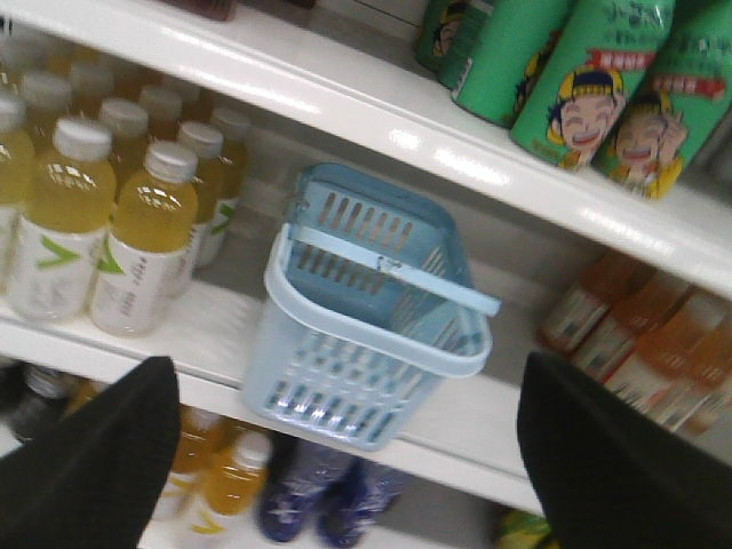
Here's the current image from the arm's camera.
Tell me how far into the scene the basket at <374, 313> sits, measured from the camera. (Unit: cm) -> 70.8
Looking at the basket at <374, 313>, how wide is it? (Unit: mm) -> 191
